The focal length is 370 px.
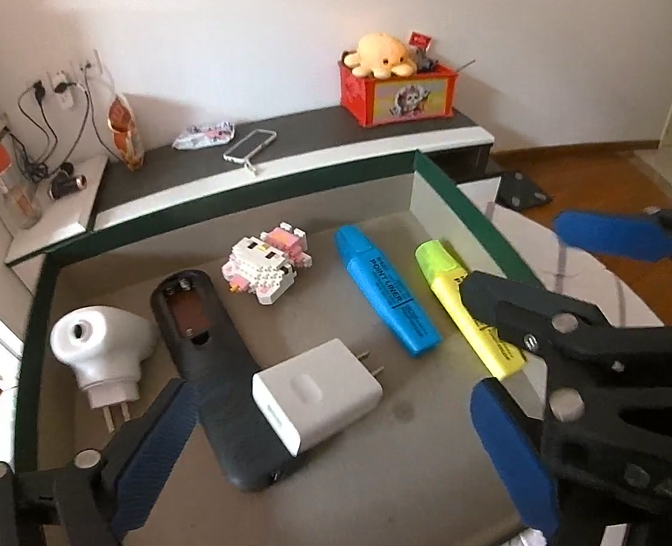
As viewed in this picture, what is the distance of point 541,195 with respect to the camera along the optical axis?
1.392 metres

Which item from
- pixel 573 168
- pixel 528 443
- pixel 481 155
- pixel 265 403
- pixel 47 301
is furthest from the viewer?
pixel 573 168

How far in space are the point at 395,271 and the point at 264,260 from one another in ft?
0.278

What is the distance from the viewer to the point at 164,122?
3.138 feet

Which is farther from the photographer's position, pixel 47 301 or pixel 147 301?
pixel 147 301

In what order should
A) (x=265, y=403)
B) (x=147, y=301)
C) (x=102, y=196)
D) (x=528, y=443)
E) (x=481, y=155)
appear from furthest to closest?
1. (x=481, y=155)
2. (x=102, y=196)
3. (x=147, y=301)
4. (x=265, y=403)
5. (x=528, y=443)

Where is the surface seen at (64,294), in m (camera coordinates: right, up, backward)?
(-0.180, -0.013, -0.196)

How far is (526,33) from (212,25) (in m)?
1.159

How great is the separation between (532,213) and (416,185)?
1.334 meters

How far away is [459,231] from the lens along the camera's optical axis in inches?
8.58

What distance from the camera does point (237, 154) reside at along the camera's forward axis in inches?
35.88

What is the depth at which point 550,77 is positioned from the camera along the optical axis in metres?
1.271

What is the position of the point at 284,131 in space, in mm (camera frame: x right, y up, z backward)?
(-146, 408, -1000)

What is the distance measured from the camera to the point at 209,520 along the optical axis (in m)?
0.137

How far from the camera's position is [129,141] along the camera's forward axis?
2.831 feet

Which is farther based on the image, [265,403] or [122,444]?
[265,403]

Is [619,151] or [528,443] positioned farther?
[619,151]

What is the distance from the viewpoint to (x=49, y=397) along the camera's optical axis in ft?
0.478

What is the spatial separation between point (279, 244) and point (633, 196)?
6.983ft

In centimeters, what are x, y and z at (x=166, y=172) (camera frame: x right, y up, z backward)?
(-45.4, 27.1, -89.0)

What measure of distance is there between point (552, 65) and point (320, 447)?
1.746 m

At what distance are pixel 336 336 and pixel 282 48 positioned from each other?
1014 mm

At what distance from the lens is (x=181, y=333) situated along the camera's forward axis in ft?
0.636
